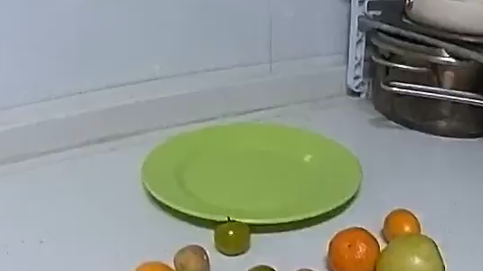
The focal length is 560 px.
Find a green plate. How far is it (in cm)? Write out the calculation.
Pixel: (258, 173)
Edge pixels: (142, 174), (361, 174)
Size in the image = 361 − 142 = 219 px
True size ≈ 22.0 cm
Depth = focal length × true size / size in the image = 560 × 22.0 / 219 = 56.3 cm
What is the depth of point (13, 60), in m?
0.611
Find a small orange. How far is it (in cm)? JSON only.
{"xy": [354, 250], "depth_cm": 40.6}
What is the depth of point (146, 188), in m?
0.529
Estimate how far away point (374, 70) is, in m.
0.722
